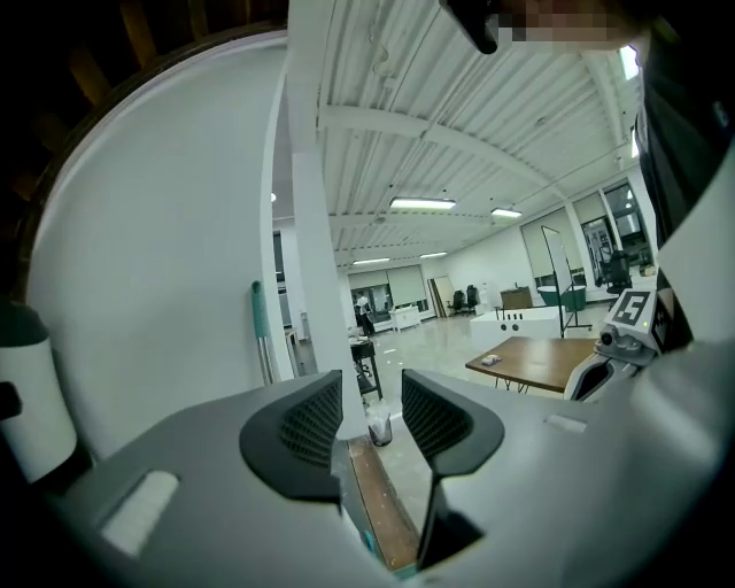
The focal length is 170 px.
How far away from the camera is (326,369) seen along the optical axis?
106.5 cm

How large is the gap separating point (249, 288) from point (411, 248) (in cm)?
454.3

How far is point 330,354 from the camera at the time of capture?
108.2 cm

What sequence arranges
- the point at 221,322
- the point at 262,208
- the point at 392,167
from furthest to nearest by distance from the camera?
1. the point at 392,167
2. the point at 262,208
3. the point at 221,322

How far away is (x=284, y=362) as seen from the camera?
0.298 metres

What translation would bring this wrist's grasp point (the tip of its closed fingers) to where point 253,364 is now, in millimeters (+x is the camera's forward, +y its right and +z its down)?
(139, -209, 80)

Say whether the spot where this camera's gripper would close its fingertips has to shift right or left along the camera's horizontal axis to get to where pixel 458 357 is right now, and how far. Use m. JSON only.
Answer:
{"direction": "right", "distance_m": 1.528}

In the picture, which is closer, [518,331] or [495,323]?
[518,331]

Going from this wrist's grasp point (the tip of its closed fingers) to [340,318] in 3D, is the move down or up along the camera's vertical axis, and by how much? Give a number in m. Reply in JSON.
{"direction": "down", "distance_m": 0.155}

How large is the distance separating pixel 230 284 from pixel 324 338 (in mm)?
900

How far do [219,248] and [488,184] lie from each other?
3.762 meters

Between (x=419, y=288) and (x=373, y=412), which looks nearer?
(x=373, y=412)

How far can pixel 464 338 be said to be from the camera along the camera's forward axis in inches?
141.57

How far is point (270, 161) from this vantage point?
36.4 cm

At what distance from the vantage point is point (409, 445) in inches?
45.41

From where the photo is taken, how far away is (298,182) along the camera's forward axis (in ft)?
3.868

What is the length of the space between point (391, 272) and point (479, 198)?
2.815 meters

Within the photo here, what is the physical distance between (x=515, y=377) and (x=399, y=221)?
10.492 ft

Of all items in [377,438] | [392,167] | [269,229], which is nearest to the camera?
[269,229]

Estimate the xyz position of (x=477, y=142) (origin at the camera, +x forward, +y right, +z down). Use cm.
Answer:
(149.0, 126.9, -172.1)

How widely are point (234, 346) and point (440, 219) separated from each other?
4150 millimetres

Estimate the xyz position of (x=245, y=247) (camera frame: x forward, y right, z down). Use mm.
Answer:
(271, -228, -73)

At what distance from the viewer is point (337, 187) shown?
2.177 meters

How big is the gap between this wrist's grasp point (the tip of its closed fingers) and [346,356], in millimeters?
1090

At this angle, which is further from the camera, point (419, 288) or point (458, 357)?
point (419, 288)

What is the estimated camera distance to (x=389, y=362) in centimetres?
328.5

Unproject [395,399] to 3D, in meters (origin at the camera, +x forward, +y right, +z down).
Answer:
(1.956, 0.321, 1.422)
